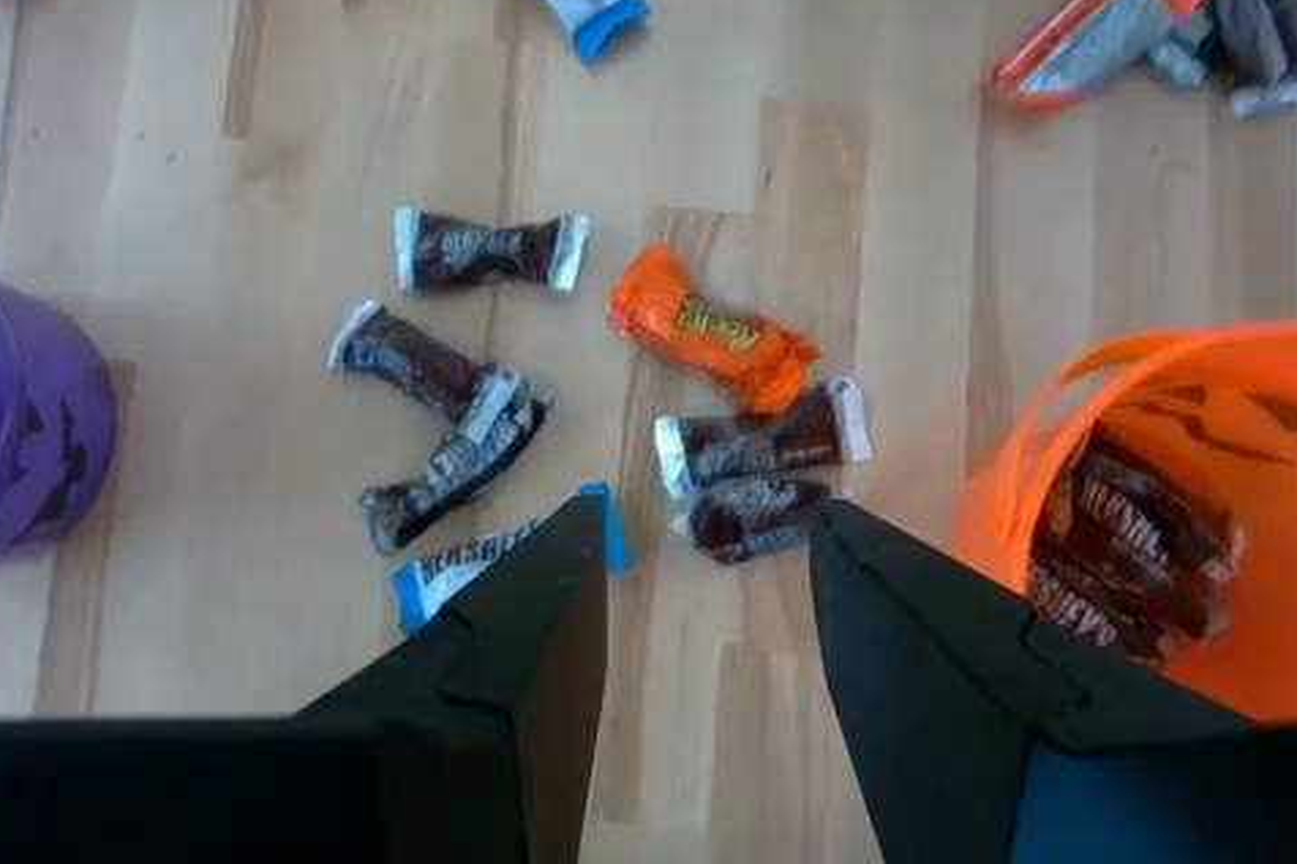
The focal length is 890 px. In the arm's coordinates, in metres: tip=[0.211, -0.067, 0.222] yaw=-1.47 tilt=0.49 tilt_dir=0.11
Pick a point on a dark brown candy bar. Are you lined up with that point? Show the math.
Dark brown candy bar: at (450, 252)
Spot straight below the gripper: (665, 518)
Offset right in the image ~ -0.080 m
Offset up in the image ~ 0.101 m
Image right, in the arm's axes = (cos(yaw), sin(yaw)) = (cos(-1.47), sin(-1.47)) = (0.101, -0.995)
Image up, in the arm's axes = (-sin(yaw), cos(yaw)) = (0.995, 0.101)
Move = offset right * image right + offset up * image up = -0.080 * (0.101, -0.995) + 0.101 * (0.995, 0.101) = (0.092, 0.090) m
Goal = tip + move = (0.211, -0.067) + (0.092, 0.090) = (0.303, 0.023) m
Length of the move = sqrt(0.092**2 + 0.090**2) = 0.129 m
Lined up (within 0.02 m)? 0.129 >= 0.02, so no
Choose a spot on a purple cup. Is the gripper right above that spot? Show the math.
Purple cup: at (4, 456)
Spot straight below the gripper: (665, 518)
Offset right in the image ~ -0.207 m
Offset up in the image ~ 0.021 m
Image right, in the arm's axes = (cos(yaw), sin(yaw)) = (cos(-1.47), sin(-1.47)) = (0.101, -0.995)
Image up, in the arm's axes = (-sin(yaw), cos(yaw)) = (0.995, 0.101)
Move = offset right * image right + offset up * image up = -0.207 * (0.101, -0.995) + 0.021 * (0.995, 0.101) = (0.000, 0.208) m
Goal = tip + move = (0.211, -0.067) + (0.000, 0.208) = (0.211, 0.141) m
Length of the move = sqrt(0.000**2 + 0.208**2) = 0.208 m
Lined up (within 0.02 m)? 0.208 >= 0.02, so no
